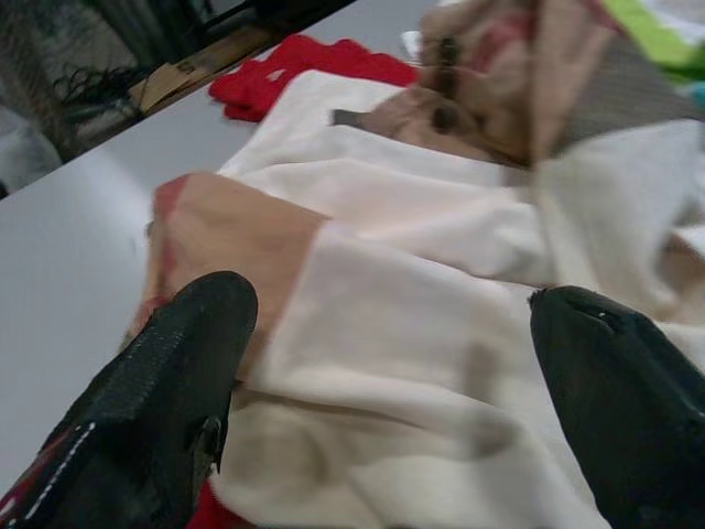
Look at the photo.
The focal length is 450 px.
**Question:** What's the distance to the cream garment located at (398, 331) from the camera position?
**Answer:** approx. 13 centimetres

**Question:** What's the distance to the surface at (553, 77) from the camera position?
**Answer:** approx. 14 centimetres

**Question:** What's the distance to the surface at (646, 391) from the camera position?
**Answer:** approx. 6 centimetres

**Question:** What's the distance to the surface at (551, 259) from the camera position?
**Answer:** approx. 13 centimetres

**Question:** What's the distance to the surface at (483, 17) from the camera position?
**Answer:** approx. 17 centimetres

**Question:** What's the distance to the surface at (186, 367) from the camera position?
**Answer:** approx. 7 centimetres

